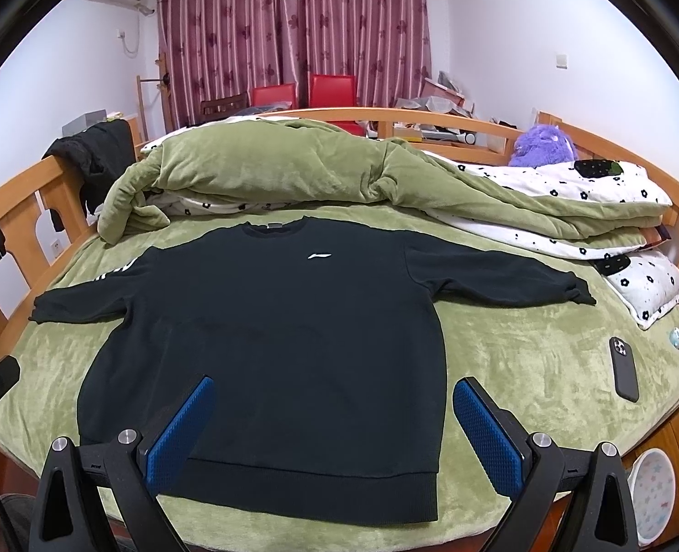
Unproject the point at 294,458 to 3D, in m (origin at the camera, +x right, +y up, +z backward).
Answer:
(-0.049, -0.198, -0.259)

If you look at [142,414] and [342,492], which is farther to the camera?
[142,414]

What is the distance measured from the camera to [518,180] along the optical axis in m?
0.754

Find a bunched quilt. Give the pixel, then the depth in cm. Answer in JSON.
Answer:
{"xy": [284, 169], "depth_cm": 71.7}

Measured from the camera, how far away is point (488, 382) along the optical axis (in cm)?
33.8

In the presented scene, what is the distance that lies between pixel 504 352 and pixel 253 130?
0.834 metres

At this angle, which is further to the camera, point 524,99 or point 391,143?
point 524,99

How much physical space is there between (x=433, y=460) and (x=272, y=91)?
246.1cm

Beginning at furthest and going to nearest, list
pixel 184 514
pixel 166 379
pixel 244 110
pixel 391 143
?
1. pixel 244 110
2. pixel 391 143
3. pixel 166 379
4. pixel 184 514

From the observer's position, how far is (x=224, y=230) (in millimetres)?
692

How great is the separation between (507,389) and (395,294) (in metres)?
0.245

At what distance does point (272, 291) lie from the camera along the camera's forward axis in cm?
49.8

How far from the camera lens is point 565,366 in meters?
0.340

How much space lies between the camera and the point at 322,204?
801mm

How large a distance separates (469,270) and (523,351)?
0.696ft

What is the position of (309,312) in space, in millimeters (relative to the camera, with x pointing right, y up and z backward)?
(-49, -59, -452)

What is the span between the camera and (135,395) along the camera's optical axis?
29.8 cm

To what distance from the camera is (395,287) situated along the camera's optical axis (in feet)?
1.629

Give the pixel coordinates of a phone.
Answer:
(624, 368)
